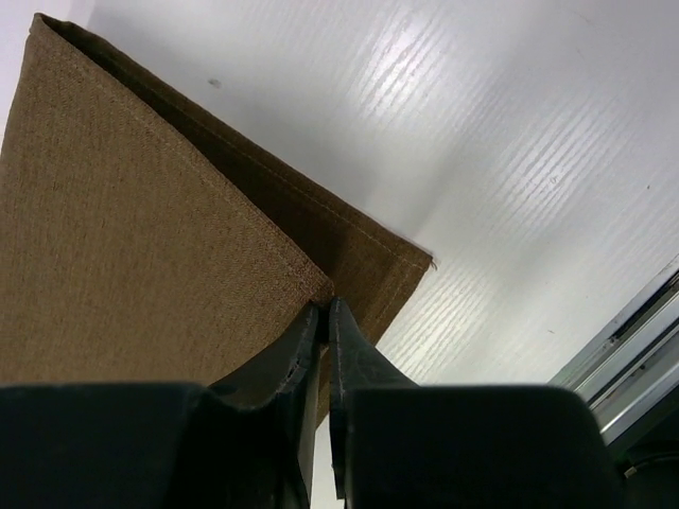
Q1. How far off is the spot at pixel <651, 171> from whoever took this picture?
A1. 19 centimetres or so.

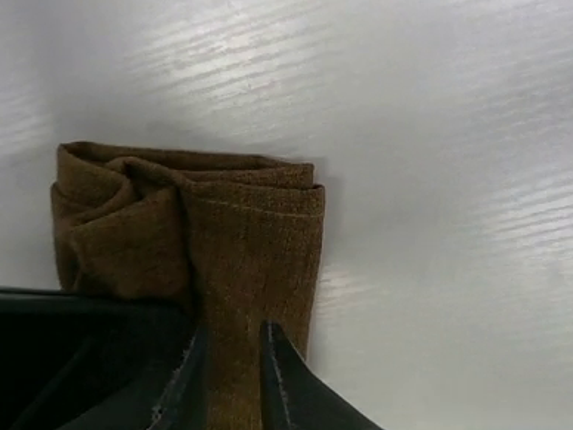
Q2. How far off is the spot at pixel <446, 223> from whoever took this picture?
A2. 18 centimetres or so.

